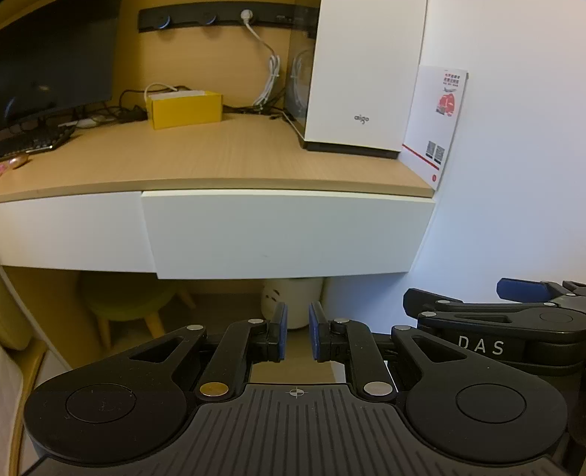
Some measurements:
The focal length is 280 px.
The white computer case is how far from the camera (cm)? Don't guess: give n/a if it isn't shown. 40.6 cm
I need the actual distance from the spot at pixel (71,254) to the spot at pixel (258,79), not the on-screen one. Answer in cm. 67.5 cm
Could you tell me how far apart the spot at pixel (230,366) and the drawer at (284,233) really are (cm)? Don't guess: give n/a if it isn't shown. 34.5 cm
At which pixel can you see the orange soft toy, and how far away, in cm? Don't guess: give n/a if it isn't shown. n/a
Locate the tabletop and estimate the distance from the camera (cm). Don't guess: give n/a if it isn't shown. (220,155), 42.7 cm
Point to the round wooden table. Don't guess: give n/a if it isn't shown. n/a
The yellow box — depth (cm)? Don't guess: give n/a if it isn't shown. 59.0 cm
